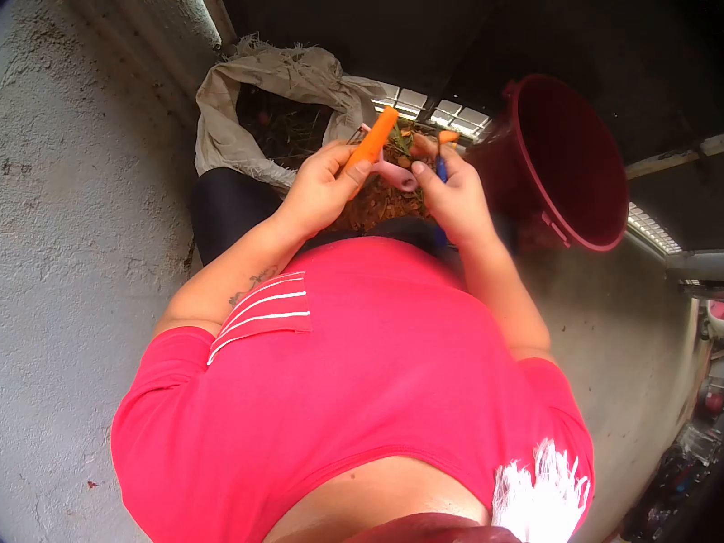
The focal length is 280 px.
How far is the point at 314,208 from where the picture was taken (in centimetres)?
27.9

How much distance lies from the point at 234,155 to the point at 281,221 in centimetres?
36.3

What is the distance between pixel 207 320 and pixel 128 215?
1.513ft

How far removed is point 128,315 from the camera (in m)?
0.525

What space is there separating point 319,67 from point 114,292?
2.388 feet

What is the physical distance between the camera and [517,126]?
422mm

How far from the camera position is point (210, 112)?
49.2 cm

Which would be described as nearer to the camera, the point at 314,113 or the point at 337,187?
the point at 337,187

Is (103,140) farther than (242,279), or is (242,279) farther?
(103,140)

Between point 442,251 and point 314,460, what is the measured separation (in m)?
0.313

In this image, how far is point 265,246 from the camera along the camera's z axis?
29.3 centimetres

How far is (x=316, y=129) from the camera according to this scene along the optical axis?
664 millimetres

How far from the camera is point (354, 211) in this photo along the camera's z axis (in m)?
0.873

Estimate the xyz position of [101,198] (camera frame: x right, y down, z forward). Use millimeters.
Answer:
(-551, -161, 381)

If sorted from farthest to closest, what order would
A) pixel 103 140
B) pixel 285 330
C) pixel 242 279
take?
1. pixel 103 140
2. pixel 242 279
3. pixel 285 330

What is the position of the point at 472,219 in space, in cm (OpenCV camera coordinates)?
(11.7, -5.5, 27.5)

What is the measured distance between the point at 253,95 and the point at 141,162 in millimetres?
386

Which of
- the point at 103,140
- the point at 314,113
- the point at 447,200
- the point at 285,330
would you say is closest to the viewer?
the point at 285,330

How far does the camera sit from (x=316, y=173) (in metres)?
0.278

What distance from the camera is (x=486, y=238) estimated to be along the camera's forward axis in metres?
0.280

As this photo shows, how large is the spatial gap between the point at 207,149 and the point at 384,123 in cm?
49.1

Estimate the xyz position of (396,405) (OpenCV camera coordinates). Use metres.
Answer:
(0.027, 0.097, 0.186)
